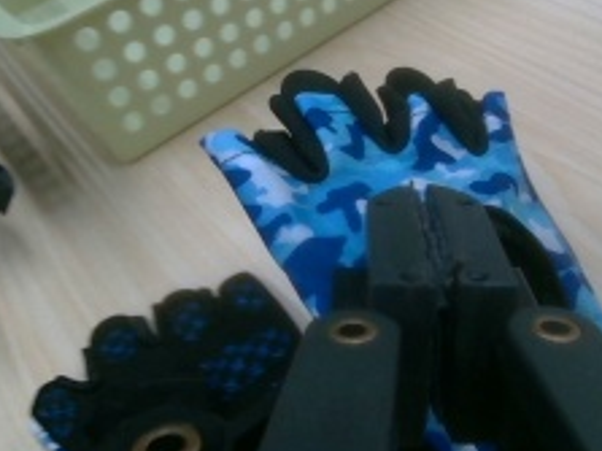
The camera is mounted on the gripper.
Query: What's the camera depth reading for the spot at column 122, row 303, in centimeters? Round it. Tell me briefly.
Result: 24 centimeters, roughly.
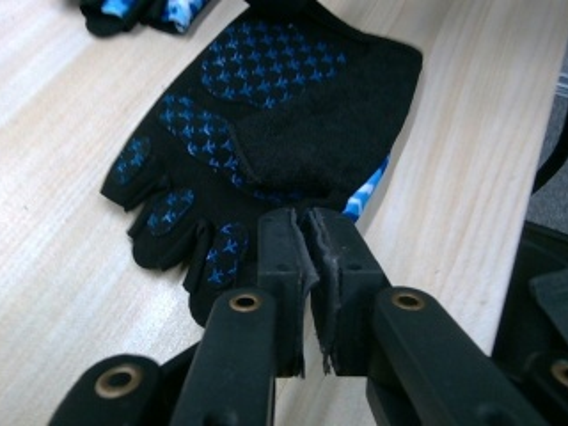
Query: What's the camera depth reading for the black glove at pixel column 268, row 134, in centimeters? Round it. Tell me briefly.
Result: 13 centimeters, roughly.
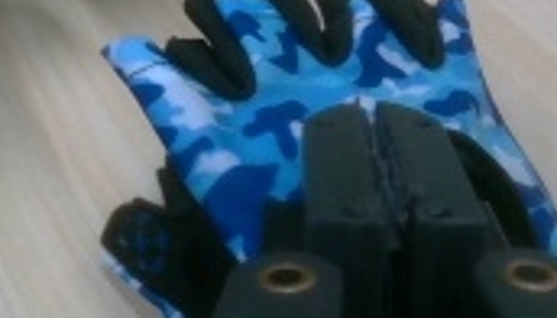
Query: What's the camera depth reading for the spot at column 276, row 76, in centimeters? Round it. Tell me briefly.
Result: 15 centimeters, roughly.
